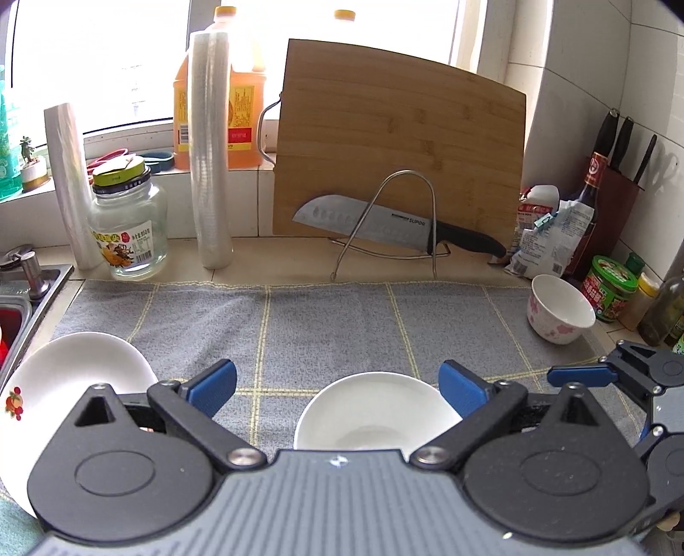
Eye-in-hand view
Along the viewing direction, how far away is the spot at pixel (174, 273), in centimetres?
38.9cm

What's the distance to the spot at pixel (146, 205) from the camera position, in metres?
0.329m

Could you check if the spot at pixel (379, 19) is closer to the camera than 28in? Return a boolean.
True

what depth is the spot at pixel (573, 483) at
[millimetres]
41mm

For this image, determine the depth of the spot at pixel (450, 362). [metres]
0.135m

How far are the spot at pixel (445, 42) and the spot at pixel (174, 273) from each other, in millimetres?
648mm

